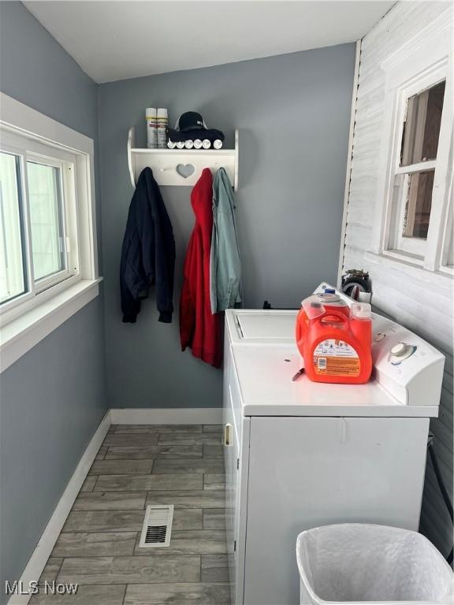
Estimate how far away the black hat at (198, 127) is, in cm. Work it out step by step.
Edge pixels: (167, 134), (224, 135)
Real span ≈ 31.3 cm
Span in pixels = sqrt((224 - 167)^2 + (135 - 134)^2) = 57 px
Focal length ≈ 460 px
Depth = focal length * real span / span in pixels = 460 * 31.3 / 57 = 252.6 cm
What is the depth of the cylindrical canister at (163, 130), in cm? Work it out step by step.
Edge pixels: (162, 108), (162, 148)
Real span ≈ 22.6 cm
Span in pixels = 148 - 108 = 40 px
Depth = focal length * real span / span in pixels = 460 * 22.6 / 40 = 259.9 cm
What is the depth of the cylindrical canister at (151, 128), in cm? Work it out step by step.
Edge pixels: (151, 107), (151, 148)
Real span ≈ 23.0 cm
Span in pixels = 148 - 107 = 41 px
Depth = focal length * real span / span in pixels = 460 * 23.0 / 41 = 258.0 cm
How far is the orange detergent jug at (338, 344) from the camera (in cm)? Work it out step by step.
Edge pixels: (334, 293), (334, 384)
Real span ≈ 29.7 cm
Span in pixels = 384 - 293 = 91 px
Depth = focal length * real span / span in pixels = 460 * 29.7 / 91 = 150.1 cm
